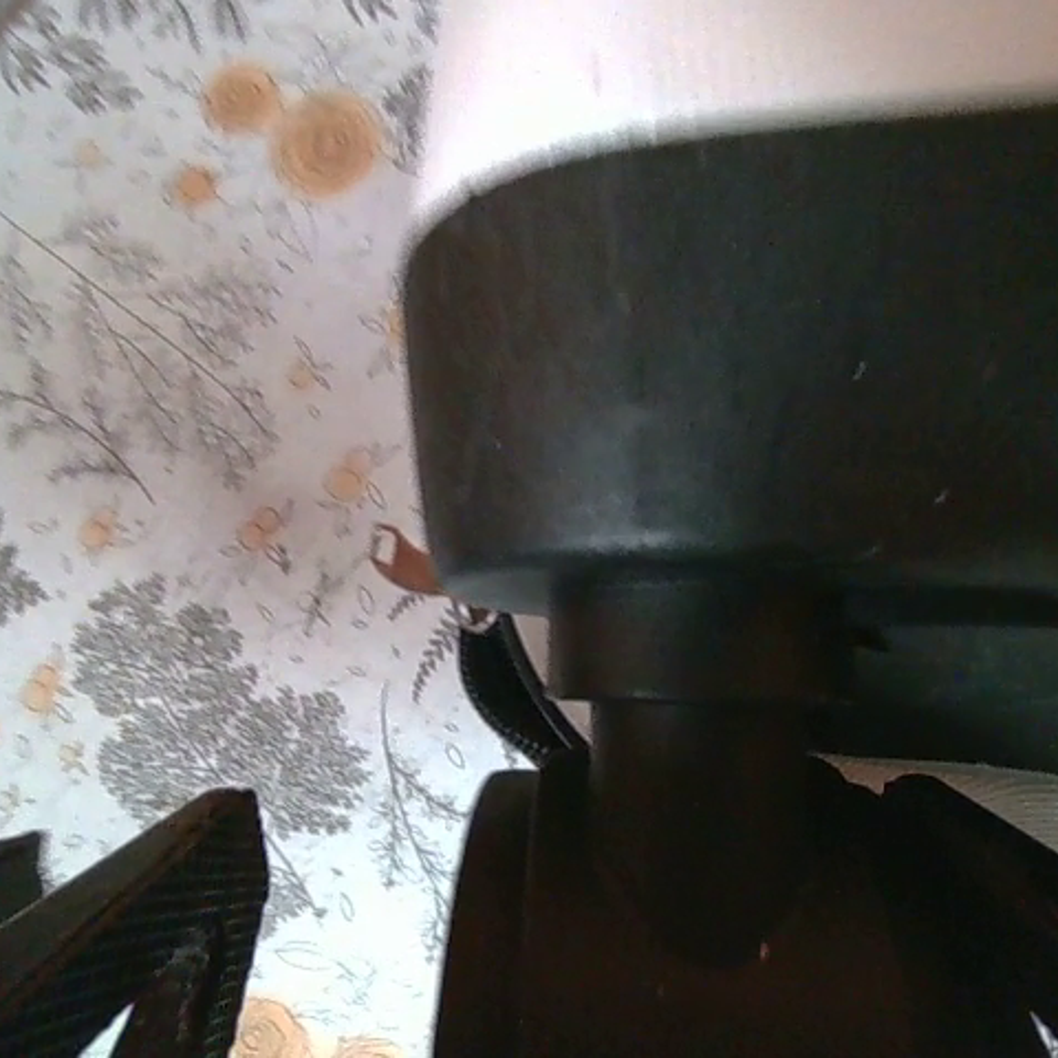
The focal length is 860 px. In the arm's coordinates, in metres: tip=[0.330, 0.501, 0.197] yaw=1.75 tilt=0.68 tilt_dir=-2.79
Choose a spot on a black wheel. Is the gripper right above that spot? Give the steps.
Black wheel: at (571, 929)
Where the gripper would land: (570, 824)
Gap right in the image ≈ 0.004 m
Gap up in the image ≈ -0.005 m
Image right, in the arm's axes = (cos(yaw), sin(yaw)) = (cos(1.75), sin(1.75)) = (-0.178, 0.984)
Image up, in the arm's axes = (-sin(yaw), cos(yaw)) = (-0.984, -0.178)
Move = gap right × image right + gap up × image up = 0.004 × (-0.178, 0.984) + (-0.005) × (-0.984, -0.178) = (0.004, 0.005) m
Goal = tip + move = (0.330, 0.501) + (0.004, 0.005) = (0.334, 0.506) m
Distance to move = √(0.004² + 0.005²) = 0.006 m
Lined up (within 0.02 m)? 0.006 < 0.02, so yes
